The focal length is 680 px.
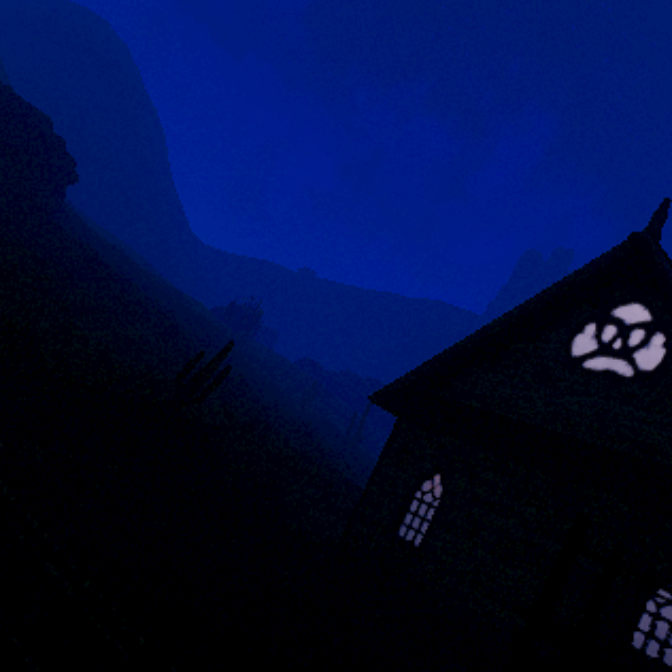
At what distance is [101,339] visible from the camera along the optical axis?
1060 inches

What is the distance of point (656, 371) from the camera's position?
46.6 ft

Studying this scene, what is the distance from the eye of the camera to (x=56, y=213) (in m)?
46.8

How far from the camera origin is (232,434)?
23.6 meters

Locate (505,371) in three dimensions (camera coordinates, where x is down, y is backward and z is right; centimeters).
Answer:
(96, -1689, 414)

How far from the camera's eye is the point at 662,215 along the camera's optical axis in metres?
15.2

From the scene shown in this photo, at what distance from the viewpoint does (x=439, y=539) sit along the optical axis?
15.9 metres

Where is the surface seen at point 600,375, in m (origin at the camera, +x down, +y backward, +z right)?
(0.94, -15.05, 5.75)

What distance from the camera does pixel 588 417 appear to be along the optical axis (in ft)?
48.7

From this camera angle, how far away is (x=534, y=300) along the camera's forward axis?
16.2 m

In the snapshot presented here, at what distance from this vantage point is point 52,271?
29.1 m

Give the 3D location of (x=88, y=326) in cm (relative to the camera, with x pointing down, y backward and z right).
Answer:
(-25, -2735, -1008)
